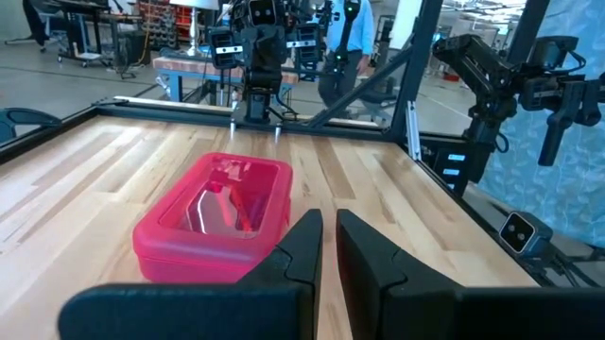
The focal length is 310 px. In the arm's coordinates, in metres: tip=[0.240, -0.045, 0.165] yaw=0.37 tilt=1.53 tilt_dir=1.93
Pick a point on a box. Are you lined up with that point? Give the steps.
Box: at (236, 188)
Spot straight below the gripper: below the image
Offset right in the image ≈ -0.094 m
Offset up in the image ≈ 0.320 m
Image right, in the arm's axes = (cos(yaw), sin(yaw)) = (cos(0.37), sin(0.37)) = (0.932, 0.362)
Image up, in the arm's axes = (-sin(yaw), cos(yaw)) = (-0.362, 0.932)
Move = offset right × image right + offset up × image up = -0.094 × (0.932, 0.362) + 0.320 × (-0.362, 0.932) = (-0.203, 0.264) m
Goal = tip + move = (0.240, -0.045) + (-0.203, 0.264) = (0.037, 0.219) m
Length of the move = √((-0.203)² + 0.264²) = 0.333 m
Lined up (within 0.02 m)? 0.333 ≥ 0.02, so no
